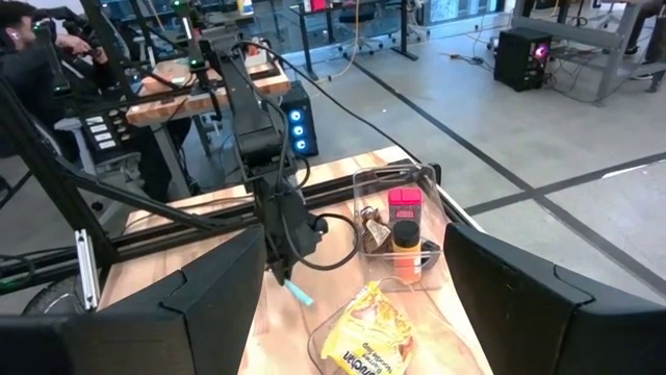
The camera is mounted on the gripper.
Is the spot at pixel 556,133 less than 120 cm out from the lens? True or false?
False.
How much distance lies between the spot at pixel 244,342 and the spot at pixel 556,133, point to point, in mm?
3111 mm.
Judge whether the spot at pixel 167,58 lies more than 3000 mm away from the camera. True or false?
False.
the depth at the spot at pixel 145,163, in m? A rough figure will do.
1.82 m.
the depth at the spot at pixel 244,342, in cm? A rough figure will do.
9 cm.
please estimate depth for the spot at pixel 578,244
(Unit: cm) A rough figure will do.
171 cm.
